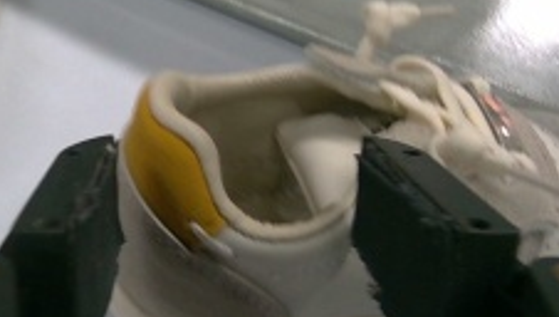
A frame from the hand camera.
1. Estimate the distance from the camera to point <90, 115>. Roughly is fine.
about 198 millimeters
2. Does point <6, 90> lie beyond 82 millimeters of the camera? Answer yes or no.
yes
3. Give me the difference in range between point <152, 216> and point <16, 283>, the first being farther. Roughly is fine.
about 40 millimeters
4. Find which of point <139, 172> and point <446, 95> lies farther from the camera.
point <446, 95>
5. how far away is point <95, 80> from the camera in this shot
Roughly is fine.
about 210 millimeters
